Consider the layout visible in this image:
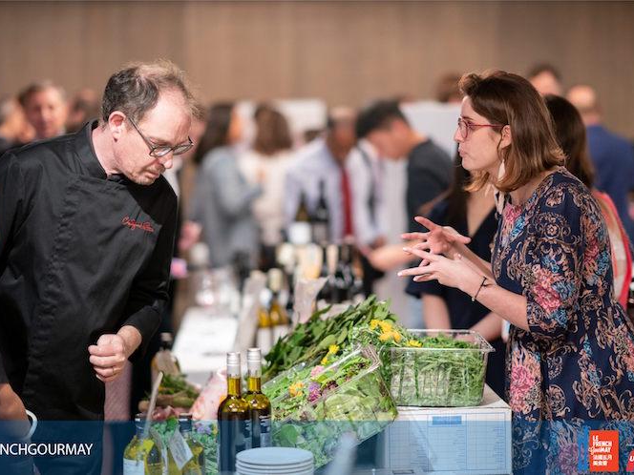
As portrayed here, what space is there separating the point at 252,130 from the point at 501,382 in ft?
22.0

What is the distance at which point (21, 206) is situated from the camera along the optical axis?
7.35 ft

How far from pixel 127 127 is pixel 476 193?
3.92ft

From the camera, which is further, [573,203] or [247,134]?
[247,134]

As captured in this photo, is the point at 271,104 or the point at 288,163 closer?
the point at 288,163

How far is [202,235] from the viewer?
7120mm

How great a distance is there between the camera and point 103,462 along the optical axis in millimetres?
2349

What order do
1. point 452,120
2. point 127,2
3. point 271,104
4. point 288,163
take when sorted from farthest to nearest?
point 127,2, point 271,104, point 288,163, point 452,120

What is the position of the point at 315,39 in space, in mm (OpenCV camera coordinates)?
(-16, -2263, 10711)

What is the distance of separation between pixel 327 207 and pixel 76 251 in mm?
4326

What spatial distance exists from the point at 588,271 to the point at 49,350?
1.27 m

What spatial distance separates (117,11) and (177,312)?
4.67 metres

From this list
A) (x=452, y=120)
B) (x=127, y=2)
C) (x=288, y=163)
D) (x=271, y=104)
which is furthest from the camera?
(x=127, y=2)

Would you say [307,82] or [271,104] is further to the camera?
[307,82]

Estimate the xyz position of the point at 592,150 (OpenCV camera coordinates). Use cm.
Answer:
(162, -51, 553)

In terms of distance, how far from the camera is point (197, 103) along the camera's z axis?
2314mm

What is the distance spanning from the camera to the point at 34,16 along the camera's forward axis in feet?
34.7

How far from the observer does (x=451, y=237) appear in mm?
2288

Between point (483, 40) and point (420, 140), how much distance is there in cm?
650

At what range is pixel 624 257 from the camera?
269cm

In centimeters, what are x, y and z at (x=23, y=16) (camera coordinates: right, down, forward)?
(-330, -248, 1053)

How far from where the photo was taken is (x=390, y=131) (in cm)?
509

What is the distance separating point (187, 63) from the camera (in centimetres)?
1061
